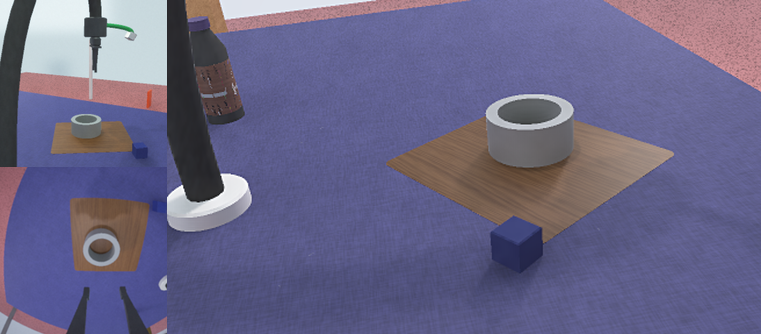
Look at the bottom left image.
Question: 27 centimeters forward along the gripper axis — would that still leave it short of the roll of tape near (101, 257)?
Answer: no

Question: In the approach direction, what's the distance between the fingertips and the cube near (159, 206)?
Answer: 18.0 centimeters more.

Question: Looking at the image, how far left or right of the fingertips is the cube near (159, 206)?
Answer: Should be 16.5 centimeters to the right.

